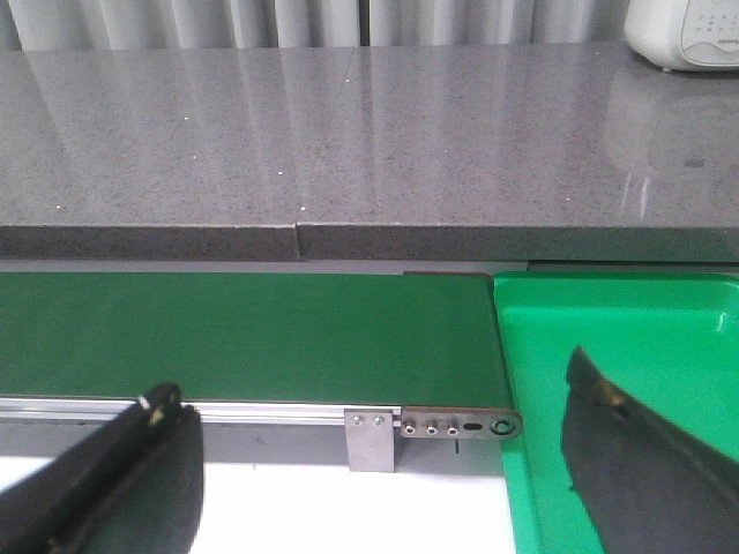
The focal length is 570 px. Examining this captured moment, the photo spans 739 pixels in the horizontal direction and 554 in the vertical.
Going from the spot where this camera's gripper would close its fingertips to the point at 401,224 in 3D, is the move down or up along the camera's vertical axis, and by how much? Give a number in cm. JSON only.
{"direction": "up", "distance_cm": 6.9}

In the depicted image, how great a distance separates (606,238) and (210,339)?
1.179 feet

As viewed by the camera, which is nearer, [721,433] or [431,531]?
[431,531]

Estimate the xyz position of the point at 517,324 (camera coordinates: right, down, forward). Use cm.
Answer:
(14.8, 6.0, 55.4)

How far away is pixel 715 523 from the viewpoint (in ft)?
0.223

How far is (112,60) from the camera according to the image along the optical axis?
1.031 meters

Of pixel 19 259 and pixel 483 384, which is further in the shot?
pixel 19 259

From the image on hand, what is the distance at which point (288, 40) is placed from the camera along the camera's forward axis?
108.4cm

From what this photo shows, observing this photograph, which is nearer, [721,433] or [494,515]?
[494,515]

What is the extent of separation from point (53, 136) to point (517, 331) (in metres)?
0.624

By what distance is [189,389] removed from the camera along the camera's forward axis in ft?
1.334

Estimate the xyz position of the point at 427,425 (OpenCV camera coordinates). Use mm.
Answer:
(42, 110, 387)

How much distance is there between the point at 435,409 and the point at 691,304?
31.8 centimetres

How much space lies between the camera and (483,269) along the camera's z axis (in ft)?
1.843

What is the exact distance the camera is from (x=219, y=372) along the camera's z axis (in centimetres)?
41.9

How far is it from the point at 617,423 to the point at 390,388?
0.316m

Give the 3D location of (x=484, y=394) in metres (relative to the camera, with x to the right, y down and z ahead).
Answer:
(0.082, 0.090, 0.394)

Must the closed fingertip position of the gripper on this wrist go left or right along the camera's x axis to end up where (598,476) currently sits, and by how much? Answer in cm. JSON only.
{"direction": "right", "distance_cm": 3.8}

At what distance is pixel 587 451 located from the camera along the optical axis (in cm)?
10.4

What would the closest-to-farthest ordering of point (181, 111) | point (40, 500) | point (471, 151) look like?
point (40, 500), point (471, 151), point (181, 111)

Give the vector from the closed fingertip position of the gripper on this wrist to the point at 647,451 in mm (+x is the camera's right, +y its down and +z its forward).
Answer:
(38, -4, -32)

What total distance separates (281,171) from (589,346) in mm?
365

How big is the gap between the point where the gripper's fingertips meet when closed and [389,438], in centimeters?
29.8

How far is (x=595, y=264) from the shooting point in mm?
557

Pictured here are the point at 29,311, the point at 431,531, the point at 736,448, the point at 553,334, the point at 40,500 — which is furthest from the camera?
the point at 553,334

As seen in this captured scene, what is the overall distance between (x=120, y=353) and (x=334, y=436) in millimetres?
177

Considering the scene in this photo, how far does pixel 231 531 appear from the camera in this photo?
1.294 ft
